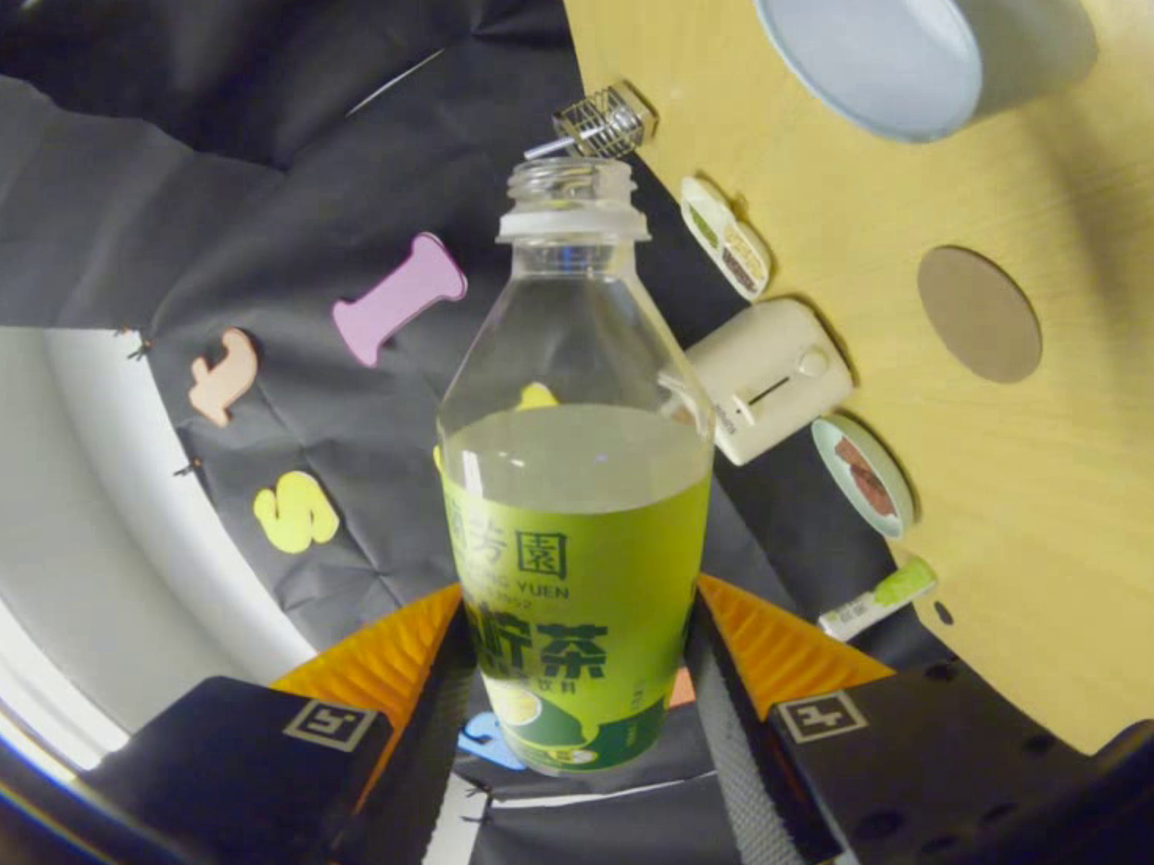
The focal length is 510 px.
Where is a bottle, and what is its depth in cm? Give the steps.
Location: (573, 415)
Endpoints: (441, 466), (710, 466)
Apparent size = 710 - 441 = 269 px
Actual size ≈ 4.9 cm
Depth = focal length × actual size / apparent size = 510 × 4.9 / 269 = 9.3 cm
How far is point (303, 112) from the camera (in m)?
0.755
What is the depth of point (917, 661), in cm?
64.9
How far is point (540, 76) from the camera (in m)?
0.795
